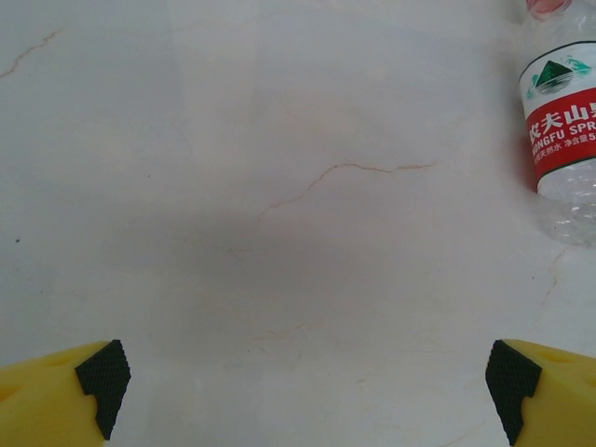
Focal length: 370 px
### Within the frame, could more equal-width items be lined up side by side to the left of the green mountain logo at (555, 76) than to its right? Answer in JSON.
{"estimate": "yes"}

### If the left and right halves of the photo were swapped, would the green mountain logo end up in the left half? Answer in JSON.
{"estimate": "yes"}

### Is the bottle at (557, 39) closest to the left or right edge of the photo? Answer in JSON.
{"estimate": "right"}

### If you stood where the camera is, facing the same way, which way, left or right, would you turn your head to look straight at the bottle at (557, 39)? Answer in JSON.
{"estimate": "right"}

